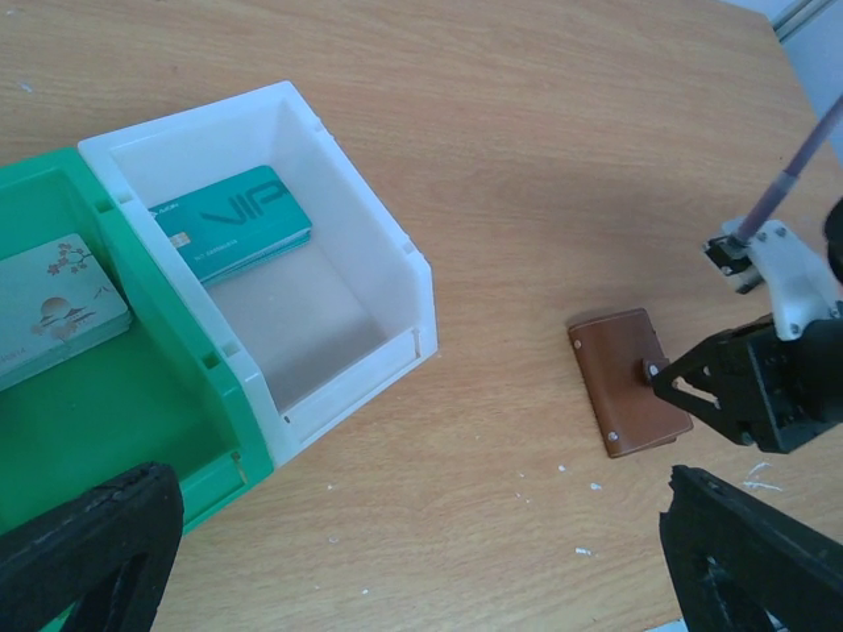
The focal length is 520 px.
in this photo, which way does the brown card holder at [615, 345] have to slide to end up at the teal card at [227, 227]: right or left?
left

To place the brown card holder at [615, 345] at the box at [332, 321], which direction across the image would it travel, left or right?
left

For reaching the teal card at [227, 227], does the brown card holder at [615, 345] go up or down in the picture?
up

